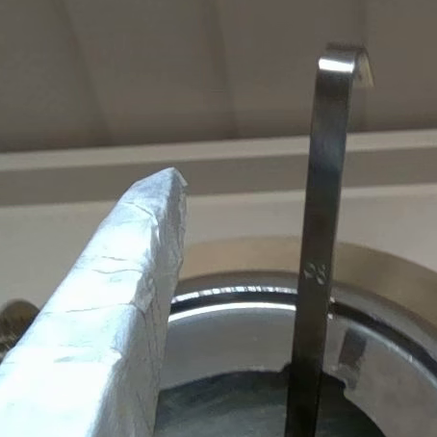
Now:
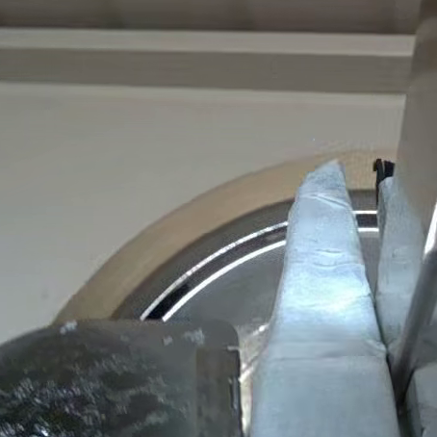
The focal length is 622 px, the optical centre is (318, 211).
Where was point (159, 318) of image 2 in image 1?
hidden
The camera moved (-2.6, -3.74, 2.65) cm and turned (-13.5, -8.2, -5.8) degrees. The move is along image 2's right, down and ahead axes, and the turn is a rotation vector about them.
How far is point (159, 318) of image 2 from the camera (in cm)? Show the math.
Same point in image 1: hidden, so can't triangulate
Depth by eye ≈ 26.1 cm
